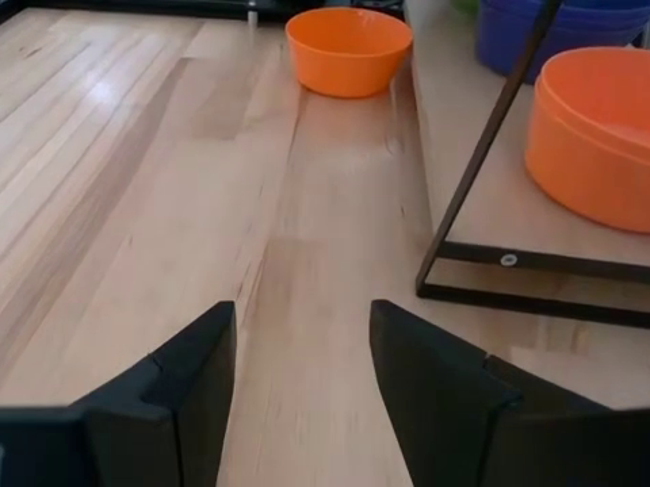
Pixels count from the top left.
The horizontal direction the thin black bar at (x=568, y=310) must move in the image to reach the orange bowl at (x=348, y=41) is left.
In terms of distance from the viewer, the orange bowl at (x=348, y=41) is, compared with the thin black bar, farther.
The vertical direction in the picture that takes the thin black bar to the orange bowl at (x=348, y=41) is up.
